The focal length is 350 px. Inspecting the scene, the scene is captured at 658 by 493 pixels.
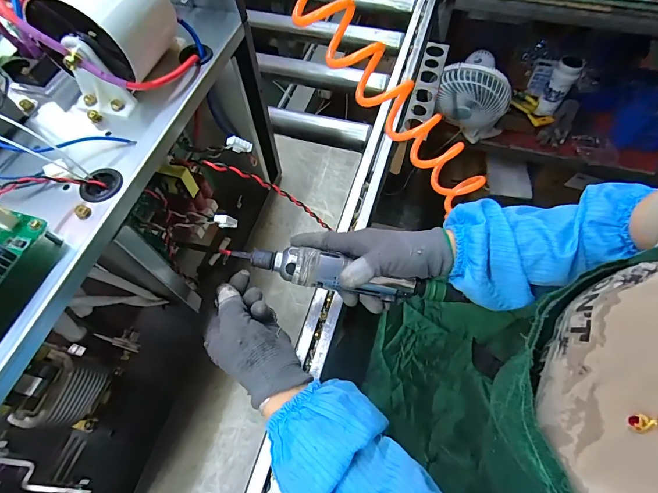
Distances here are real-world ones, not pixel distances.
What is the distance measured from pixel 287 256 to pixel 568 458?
0.27 m

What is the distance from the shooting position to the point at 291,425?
294mm

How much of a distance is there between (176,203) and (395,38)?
0.65 m

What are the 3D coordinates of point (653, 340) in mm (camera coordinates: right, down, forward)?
(194, 57, 211)

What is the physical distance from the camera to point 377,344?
0.62m

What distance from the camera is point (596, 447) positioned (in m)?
0.21

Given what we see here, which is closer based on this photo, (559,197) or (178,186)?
(178,186)

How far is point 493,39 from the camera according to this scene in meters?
1.18

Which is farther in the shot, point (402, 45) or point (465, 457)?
point (402, 45)

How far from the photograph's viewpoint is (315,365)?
433 millimetres

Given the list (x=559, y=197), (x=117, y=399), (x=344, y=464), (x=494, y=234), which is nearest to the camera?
(x=344, y=464)

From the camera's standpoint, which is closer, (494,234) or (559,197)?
(494,234)

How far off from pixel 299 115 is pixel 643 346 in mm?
595

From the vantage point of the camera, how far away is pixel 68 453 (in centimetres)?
38.3

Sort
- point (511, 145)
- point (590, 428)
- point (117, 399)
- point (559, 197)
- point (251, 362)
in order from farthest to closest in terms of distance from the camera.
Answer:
point (559, 197)
point (511, 145)
point (117, 399)
point (251, 362)
point (590, 428)

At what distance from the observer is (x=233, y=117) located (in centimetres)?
41.4

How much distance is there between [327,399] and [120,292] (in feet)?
0.73

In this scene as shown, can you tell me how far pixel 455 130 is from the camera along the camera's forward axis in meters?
1.07

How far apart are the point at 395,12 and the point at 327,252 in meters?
0.77

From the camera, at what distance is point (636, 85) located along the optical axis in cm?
105.4

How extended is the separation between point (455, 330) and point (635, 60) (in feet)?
4.28

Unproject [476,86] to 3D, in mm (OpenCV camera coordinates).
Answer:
(361, -392, 861)

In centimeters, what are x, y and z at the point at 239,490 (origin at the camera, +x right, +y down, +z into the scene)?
(-9.6, 26.1, 37.6)
